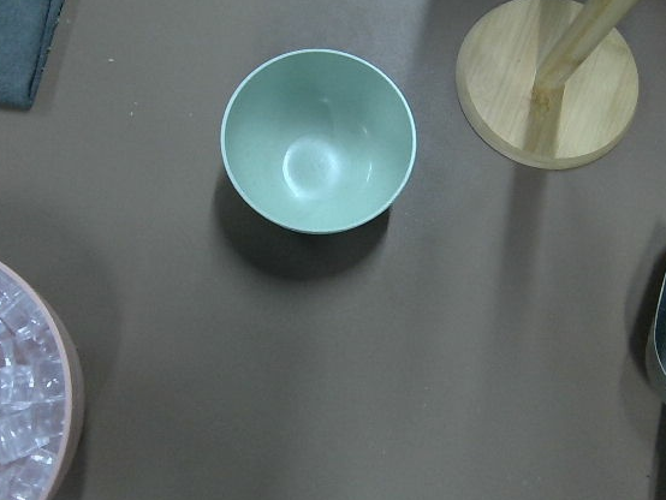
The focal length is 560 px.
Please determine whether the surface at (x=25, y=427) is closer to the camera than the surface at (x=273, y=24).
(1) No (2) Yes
2
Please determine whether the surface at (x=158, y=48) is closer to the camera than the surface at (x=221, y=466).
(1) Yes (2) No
2
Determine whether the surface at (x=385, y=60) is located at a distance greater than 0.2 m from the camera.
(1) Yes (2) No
1
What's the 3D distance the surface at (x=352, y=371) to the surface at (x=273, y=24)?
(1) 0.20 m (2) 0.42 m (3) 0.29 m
3
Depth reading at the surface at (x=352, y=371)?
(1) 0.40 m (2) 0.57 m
1
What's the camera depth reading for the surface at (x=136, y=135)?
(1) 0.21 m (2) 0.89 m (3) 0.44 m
3
